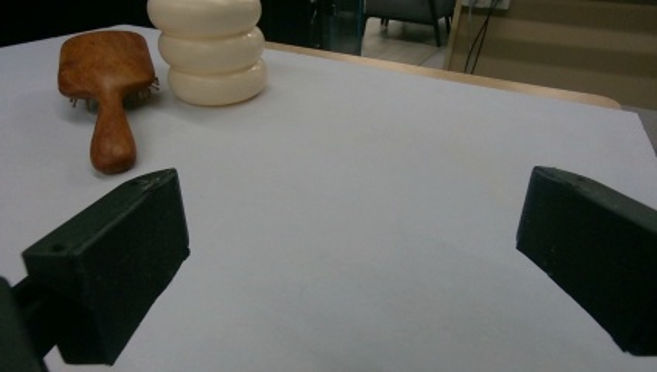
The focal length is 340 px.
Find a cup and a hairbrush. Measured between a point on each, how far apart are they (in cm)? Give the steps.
Cup: at (213, 50), depth ≈ 30.4 cm
Hairbrush: at (104, 86), depth ≈ 30.0 cm
Gap across the image ≈ 10.2 cm
Depth gap = 30.4 - 30.0 = 0.4 cm
Total distance = √(gap across the image² + depth gap²) = √(10.2² + 0.4²) = 10.2 cm
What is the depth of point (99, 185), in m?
0.23
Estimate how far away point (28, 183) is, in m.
0.24
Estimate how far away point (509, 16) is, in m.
1.26
